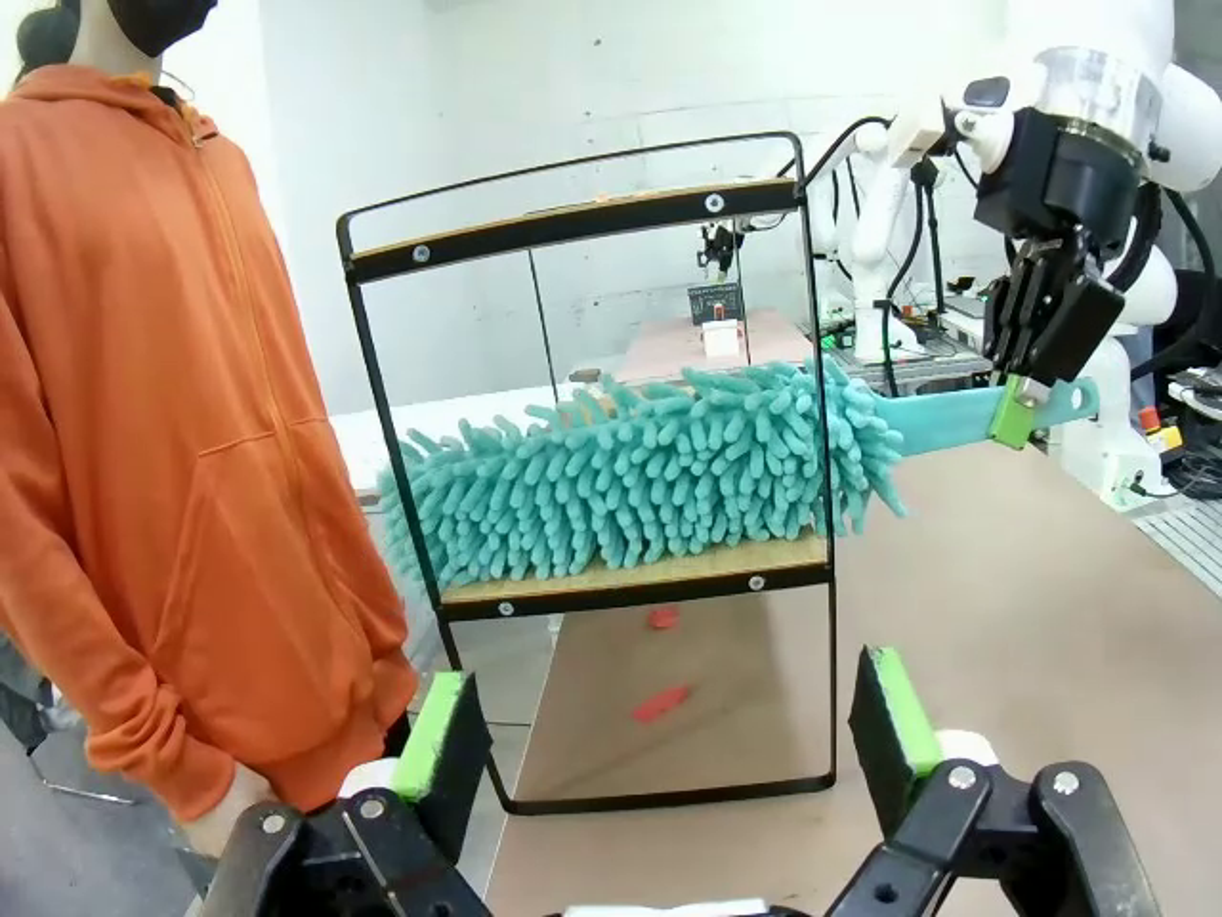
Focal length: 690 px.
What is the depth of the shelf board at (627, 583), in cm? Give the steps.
Real span ≈ 19.4 cm
Endpoints: (444, 608), (825, 557)
Apparent span = √((825 − 444)² + (608 − 557)²) = 384 px
Distance from the camera = focal length × real span ÷ apparent span = 690 × 19.4 ÷ 384 = 34.9 cm
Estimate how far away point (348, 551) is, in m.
0.629
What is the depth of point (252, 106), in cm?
156.9
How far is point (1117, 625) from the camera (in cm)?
44.8
